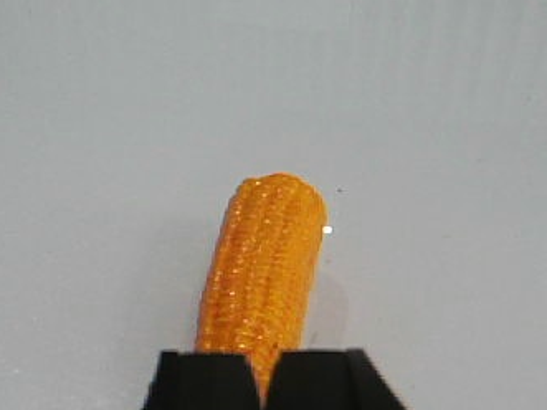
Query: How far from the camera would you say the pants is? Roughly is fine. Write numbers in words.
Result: no pants visible
Query: What's the length of the vector from the spot at pixel (339, 376) to the corn at pixel (265, 252)? Roughly is fine. Write numbers in words.
Result: nine inches
